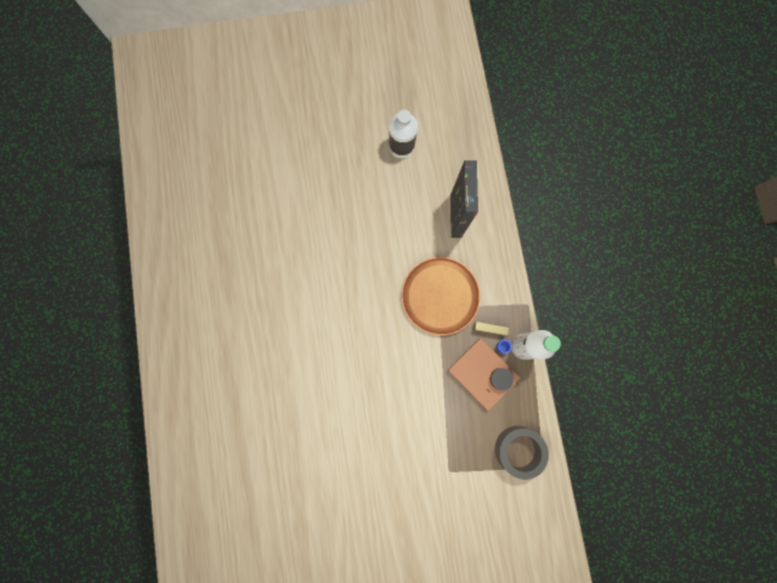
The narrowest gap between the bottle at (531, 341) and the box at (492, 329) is 2.1 centimetres.
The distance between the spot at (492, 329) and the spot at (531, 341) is 12.5 centimetres.
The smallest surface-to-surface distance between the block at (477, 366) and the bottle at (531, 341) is 3.3 centimetres.
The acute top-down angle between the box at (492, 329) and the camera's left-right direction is 10°.
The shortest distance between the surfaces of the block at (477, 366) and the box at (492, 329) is 1.6 centimetres.
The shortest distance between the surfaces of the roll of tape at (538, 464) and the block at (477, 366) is 5.9 centimetres.
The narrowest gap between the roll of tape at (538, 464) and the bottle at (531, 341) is 15.2 centimetres.
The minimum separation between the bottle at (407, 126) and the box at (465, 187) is 14.1 centimetres.
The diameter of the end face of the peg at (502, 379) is 5.0 centimetres.
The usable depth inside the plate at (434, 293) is 1.2 centimetres.
